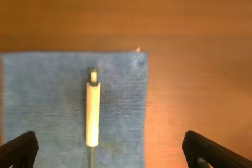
What distance lies between the pipette seen at (93, 112) and the tips of the gripper? Tell me briefly.
Answer: It measures 200 mm.
Looking at the gripper, is the cloth seen at (35, 102) off to its left or its right? Tell me briefly.
Answer: The answer is left.
How far is the cloth seen at (35, 102) beyond where the jaws currently end, along the gripper axis? Tell me briefly.
Answer: 171 mm in the pointing direction.
